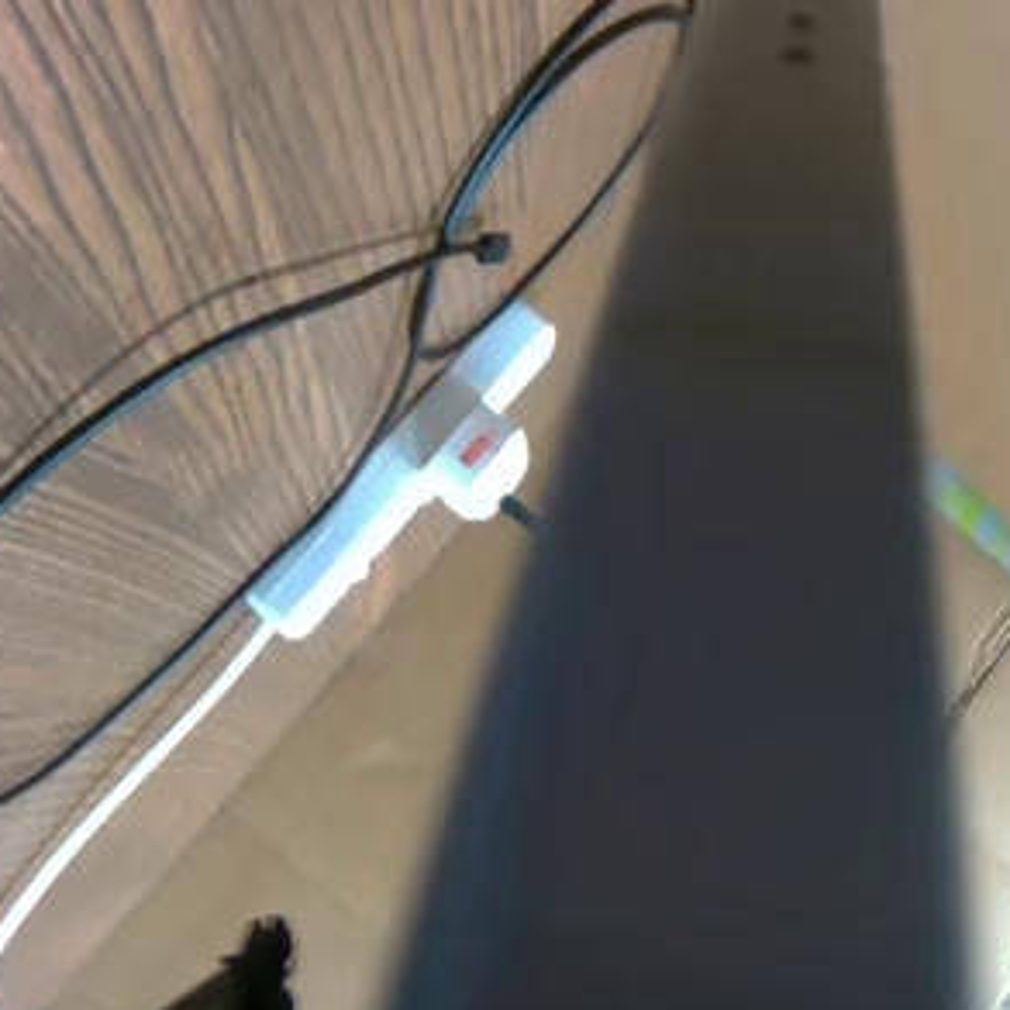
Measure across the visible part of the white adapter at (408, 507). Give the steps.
Real span ≈ 20.1 cm
Edges: (293, 635), (550, 352)
Span in pixels = √((550 − 293)² + (635 − 352)²) = 382 px
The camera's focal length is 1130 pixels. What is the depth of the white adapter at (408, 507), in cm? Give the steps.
Depth = focal length × real span ÷ span in pixels = 1130 × 20.1 ÷ 382 = 59.5 cm
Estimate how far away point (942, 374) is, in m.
0.893
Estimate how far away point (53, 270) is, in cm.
24.0
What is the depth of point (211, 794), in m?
0.840
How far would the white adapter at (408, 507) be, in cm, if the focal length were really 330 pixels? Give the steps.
Depth = focal length × real span ÷ span in pixels = 330 × 20.1 ÷ 382 = 17.4 cm
